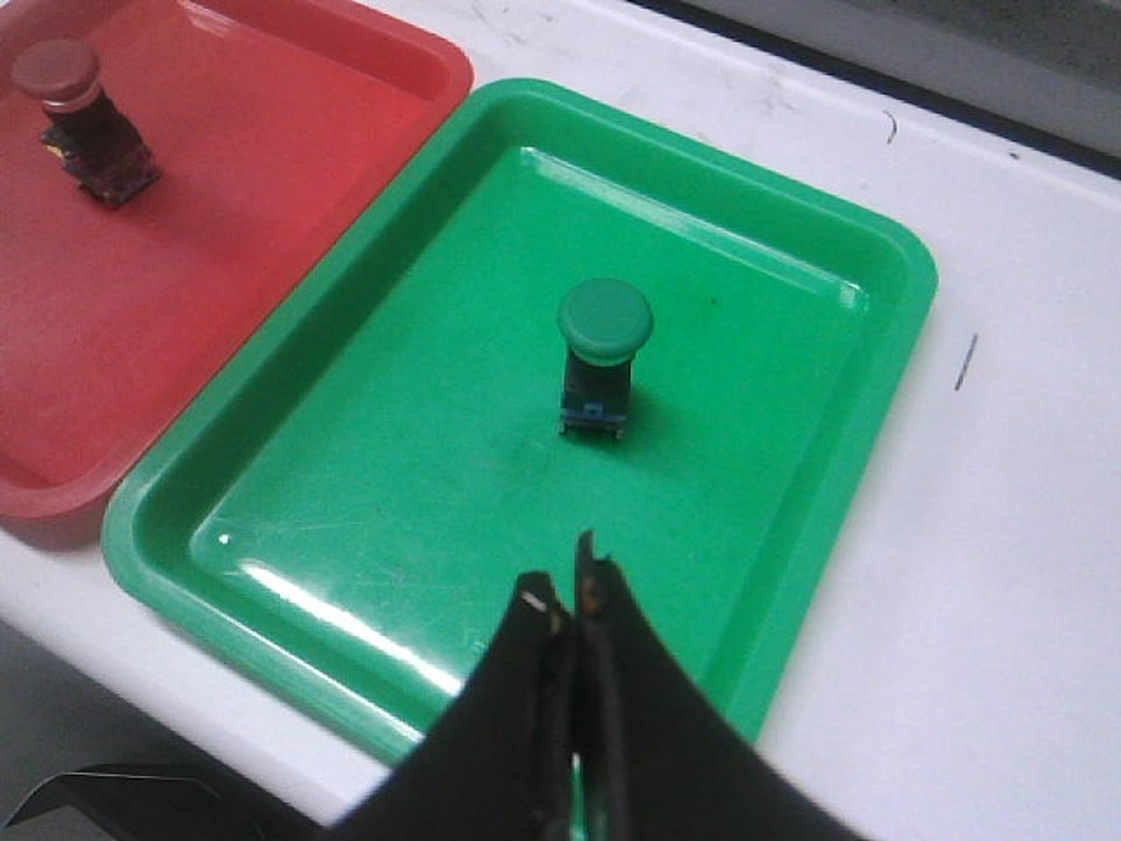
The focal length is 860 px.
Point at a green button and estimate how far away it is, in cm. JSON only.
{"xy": [605, 316], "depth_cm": 33.9}
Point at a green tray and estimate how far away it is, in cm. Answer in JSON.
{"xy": [337, 517], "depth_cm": 37.1}
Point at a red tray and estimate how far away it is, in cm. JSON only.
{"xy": [277, 113], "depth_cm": 49.1}
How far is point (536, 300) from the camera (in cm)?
43.4
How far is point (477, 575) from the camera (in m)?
0.361
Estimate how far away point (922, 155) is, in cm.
50.2
